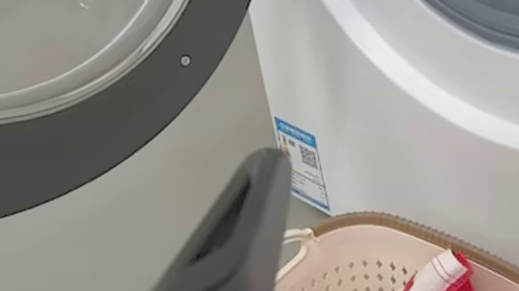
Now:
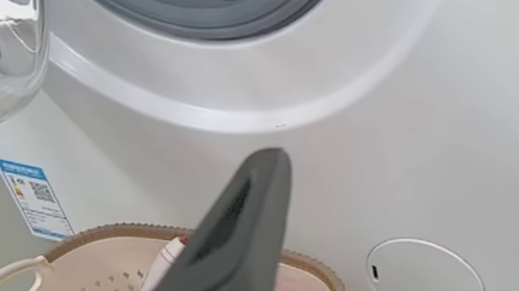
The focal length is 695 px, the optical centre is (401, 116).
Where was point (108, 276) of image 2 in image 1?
[362, 260]
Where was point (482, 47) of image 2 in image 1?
out of view
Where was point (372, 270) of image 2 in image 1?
out of view
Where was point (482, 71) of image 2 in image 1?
out of view
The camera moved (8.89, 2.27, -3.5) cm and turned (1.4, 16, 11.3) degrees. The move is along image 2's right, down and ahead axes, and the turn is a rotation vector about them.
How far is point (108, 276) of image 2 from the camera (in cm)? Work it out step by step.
Match in image 1: (362, 260)
Lens distortion: small
Without the rotation = (362, 260) rotated by (-1.4, -16, -11.3) degrees = (193, 311)
Shift in x = 193 - 108 = 85 px
Pixels from centre = 193 - 401 = -208 px
Depth = (focal length · move right - pixels from centre · move ahead) / shift = (695 · 8.89 - (-208) · (-3.5)) / 85 = (6178.55 - 728) / 85 = 5450.55 / 85 = 64.1 cm
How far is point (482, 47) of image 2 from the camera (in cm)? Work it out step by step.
Match in image 1: out of view, so can't triangulate
Estimated depth ≈ 46.3 cm
